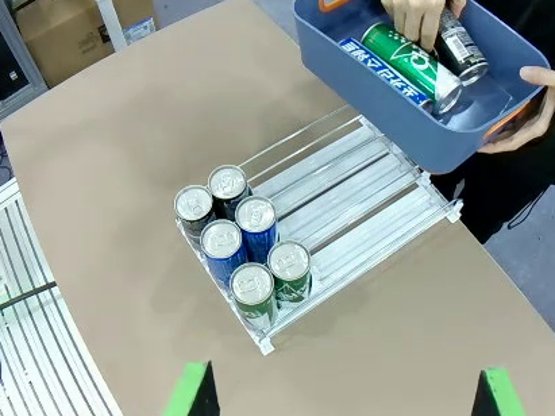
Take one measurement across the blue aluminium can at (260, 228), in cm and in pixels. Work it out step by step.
True span ~ 4.3 cm
Edges: (242, 234), (275, 224)
Apparent span = sqrt((275 - 242)**2 + (234 - 224)**2) = 34 px
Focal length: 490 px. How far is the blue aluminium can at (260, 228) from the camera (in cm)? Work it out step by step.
Distance = focal length * true span / apparent span = 490 * 4.3 / 34 = 62.0 cm
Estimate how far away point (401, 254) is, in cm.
74.0
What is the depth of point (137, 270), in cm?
70.3
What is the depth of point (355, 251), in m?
0.733
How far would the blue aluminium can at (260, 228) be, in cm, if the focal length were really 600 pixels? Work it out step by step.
Distance = focal length * true span / apparent span = 600 * 4.3 / 34 = 75.9 cm
